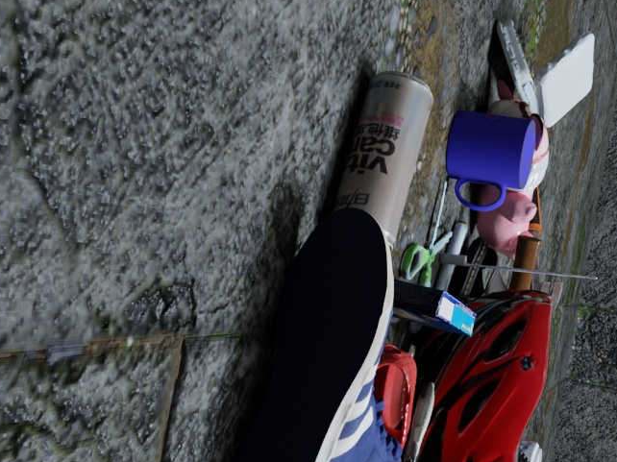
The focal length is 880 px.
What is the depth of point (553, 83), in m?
1.107
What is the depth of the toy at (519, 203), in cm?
111.9
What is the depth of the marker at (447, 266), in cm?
103.5
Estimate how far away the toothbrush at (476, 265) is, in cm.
101.1
